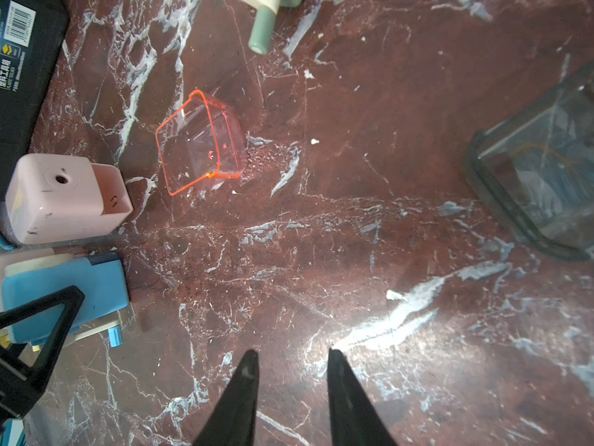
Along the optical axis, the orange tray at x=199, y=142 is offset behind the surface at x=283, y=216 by 1.2 inches.
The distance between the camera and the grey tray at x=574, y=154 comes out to 4.3 inches.
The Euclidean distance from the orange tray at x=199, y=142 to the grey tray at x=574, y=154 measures 9.0 inches.
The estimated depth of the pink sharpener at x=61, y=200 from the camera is 7.9 inches.
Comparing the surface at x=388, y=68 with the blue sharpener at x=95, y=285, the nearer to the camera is the surface at x=388, y=68.
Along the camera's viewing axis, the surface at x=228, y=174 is 7.6 inches out.
